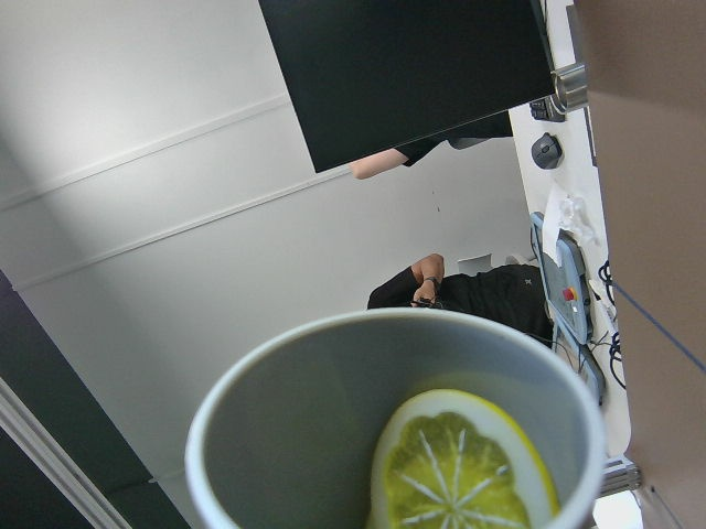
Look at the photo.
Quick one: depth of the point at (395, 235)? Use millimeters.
approx. 2671 millimeters

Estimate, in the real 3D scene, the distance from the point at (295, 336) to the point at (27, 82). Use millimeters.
approx. 2766 millimeters

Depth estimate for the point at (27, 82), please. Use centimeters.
approx. 231.6 centimeters

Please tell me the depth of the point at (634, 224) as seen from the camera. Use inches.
approx. 24.2 inches

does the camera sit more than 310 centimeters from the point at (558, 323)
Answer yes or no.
no

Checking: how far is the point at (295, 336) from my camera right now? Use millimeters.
approx. 136 millimeters

